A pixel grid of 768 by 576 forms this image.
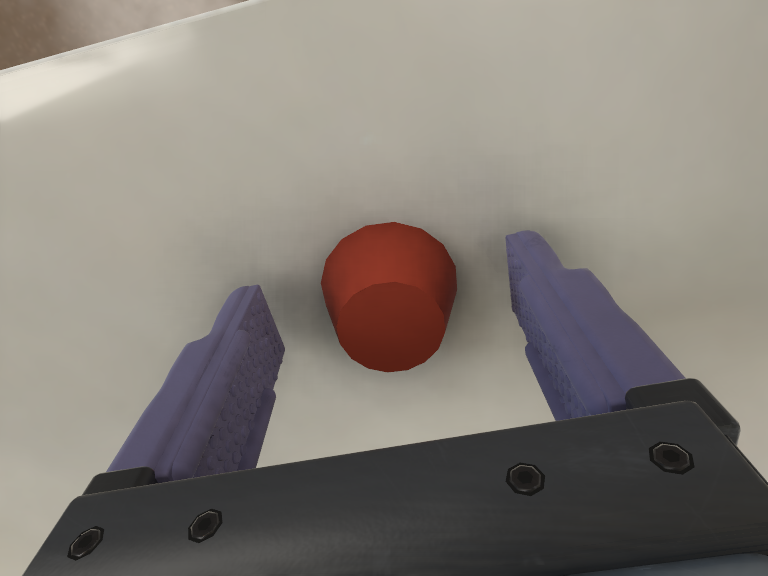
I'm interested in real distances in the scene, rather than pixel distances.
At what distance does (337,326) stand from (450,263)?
0.152 ft

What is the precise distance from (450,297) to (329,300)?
40 mm

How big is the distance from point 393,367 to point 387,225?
47 mm

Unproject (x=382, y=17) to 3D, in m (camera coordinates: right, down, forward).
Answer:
(0.000, -0.074, 0.125)

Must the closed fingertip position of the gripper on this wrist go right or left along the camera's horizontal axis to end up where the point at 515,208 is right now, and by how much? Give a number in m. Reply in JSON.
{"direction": "right", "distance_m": 0.043}

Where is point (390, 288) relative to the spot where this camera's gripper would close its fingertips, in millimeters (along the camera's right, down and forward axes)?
(1, -2, -20)

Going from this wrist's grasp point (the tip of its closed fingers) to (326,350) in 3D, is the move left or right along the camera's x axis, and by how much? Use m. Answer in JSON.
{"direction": "left", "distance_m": 0.024}

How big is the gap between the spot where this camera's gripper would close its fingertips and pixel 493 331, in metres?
0.049

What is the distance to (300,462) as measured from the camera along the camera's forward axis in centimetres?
6.8

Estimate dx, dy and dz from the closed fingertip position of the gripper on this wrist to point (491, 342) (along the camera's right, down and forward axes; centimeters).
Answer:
(4.1, 1.9, 2.5)

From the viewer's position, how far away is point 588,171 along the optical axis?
0.478 feet

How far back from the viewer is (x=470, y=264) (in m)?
0.162

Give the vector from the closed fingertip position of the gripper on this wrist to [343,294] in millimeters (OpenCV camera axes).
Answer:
(-14, -1, -14)

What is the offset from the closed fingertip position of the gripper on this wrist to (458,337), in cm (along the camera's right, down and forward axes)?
(2.8, 1.7, 2.3)

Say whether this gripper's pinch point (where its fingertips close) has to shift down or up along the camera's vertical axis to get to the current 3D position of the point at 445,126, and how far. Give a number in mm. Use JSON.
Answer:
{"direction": "up", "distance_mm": 52}

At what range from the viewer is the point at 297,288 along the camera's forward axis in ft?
0.544

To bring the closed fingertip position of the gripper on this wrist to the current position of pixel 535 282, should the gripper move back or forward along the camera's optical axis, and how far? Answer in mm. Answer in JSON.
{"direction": "back", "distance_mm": 38}

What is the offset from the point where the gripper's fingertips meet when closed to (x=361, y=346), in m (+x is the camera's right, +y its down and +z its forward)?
(-0.008, 0.016, -0.009)

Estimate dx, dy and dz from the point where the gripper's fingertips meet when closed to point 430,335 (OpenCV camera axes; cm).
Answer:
(1.3, 1.2, -1.1)

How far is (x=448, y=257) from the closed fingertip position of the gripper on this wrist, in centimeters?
2.5
